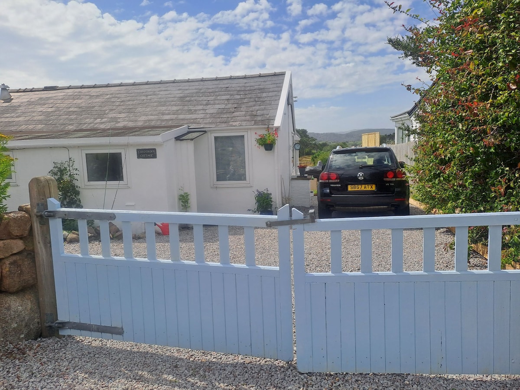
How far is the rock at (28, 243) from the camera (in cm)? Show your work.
Opposite edges: (29, 235), (29, 251)
Real span ≈ 14.6 cm
Apparent span = 251 − 235 = 16 px
Focal length ≈ 400 px
Depth = focal length × real span / apparent span = 400 × 14.6 / 16 = 365.0 cm
